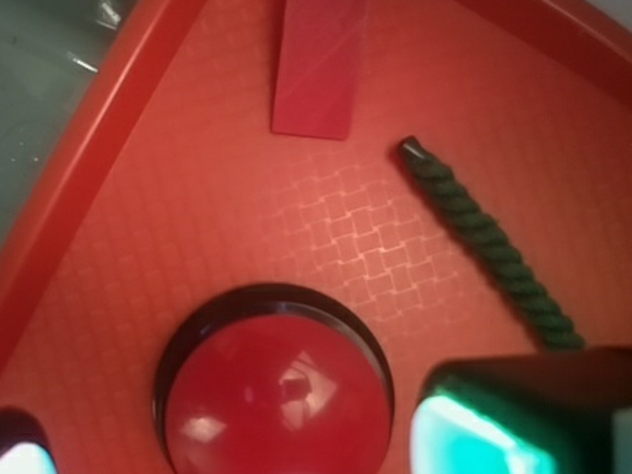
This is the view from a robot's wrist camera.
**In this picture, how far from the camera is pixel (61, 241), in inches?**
About 6.4 inches

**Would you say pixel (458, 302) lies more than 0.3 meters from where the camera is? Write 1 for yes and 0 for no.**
0

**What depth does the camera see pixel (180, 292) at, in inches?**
About 6.7 inches

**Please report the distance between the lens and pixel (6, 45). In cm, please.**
About 19.2 centimeters

